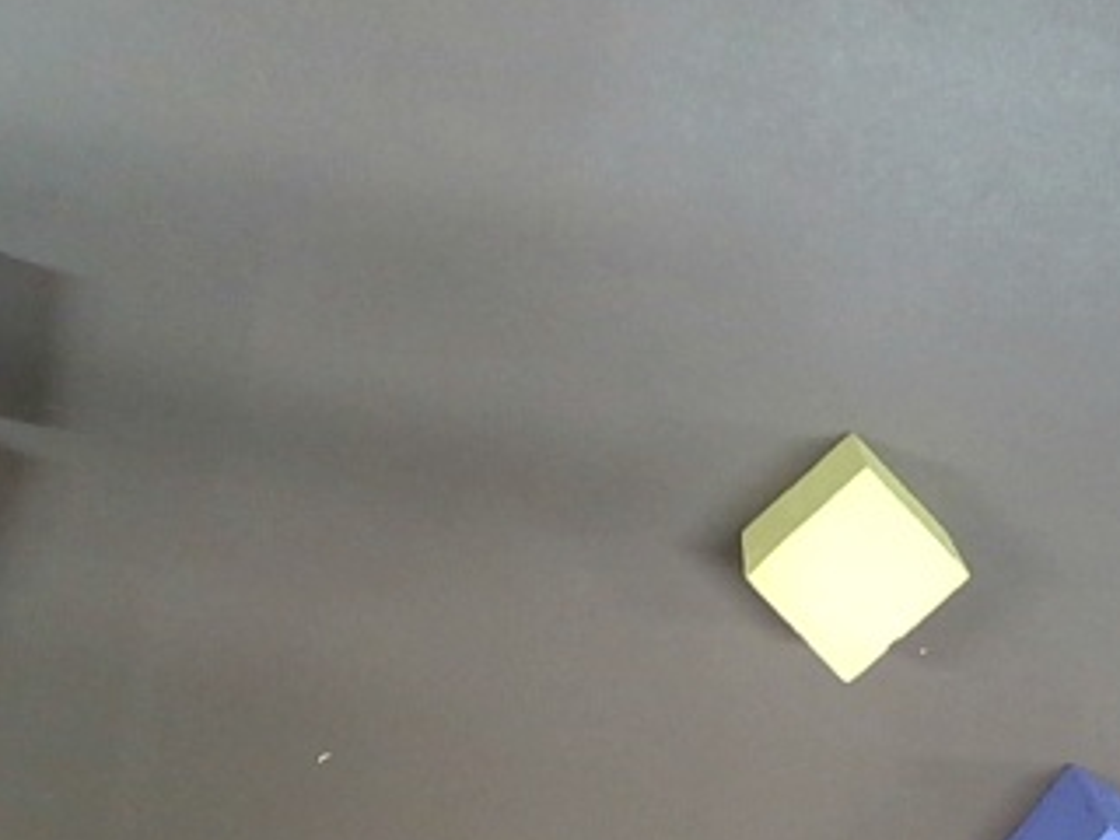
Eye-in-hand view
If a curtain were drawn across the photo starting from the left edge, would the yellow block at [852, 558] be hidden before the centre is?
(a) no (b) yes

a

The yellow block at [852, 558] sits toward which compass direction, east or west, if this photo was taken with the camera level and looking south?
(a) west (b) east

a

